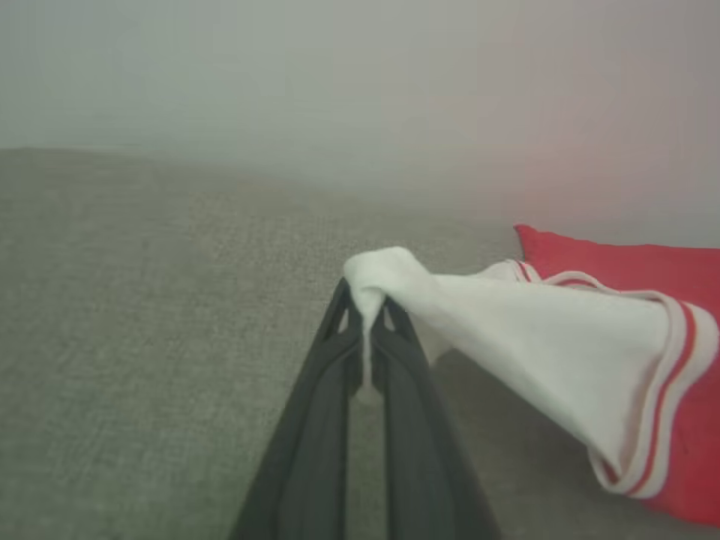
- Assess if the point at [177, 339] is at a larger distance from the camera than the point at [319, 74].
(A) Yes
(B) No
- (B)
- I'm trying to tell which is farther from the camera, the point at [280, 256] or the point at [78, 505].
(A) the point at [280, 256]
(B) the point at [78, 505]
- (A)
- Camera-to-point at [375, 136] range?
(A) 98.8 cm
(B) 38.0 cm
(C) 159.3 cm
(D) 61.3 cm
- (B)
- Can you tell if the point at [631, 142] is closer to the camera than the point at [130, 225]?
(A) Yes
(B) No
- (B)
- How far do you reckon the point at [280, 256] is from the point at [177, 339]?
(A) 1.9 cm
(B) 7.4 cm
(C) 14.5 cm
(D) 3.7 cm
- (B)
